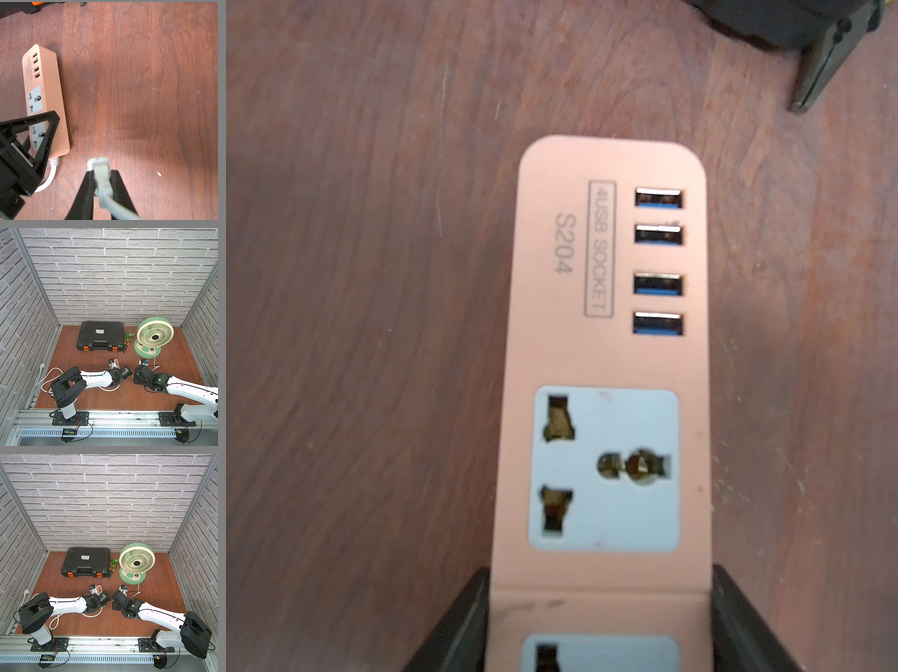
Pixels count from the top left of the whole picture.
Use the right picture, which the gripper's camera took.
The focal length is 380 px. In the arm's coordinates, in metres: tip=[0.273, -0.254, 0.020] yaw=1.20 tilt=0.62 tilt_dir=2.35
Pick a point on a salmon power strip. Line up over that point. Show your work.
Salmon power strip: pixel (606, 348)
Going straight down, the gripper lands at: (582, 531)
Error right in the image ≈ -0.003 m
Error up in the image ≈ 0.047 m
Image right, in the arm's axes = (cos(yaw), sin(yaw)) = (cos(1.20), sin(1.20)) = (0.362, 0.932)
Image up, in the arm's axes = (-sin(yaw), cos(yaw)) = (-0.932, 0.362)
Move = error right × image right + error up × image up = -0.003 × (0.362, 0.932) + 0.047 × (-0.932, 0.362) = (-0.045, 0.014) m
Target = tip + move = (0.273, -0.254) + (-0.045, 0.014) = (0.228, -0.240) m
Distance to move = √((-0.045)² + 0.014²) = 0.047 m
Lined up before the move (within 0.02 m)? 0.047 ≥ 0.02, so no
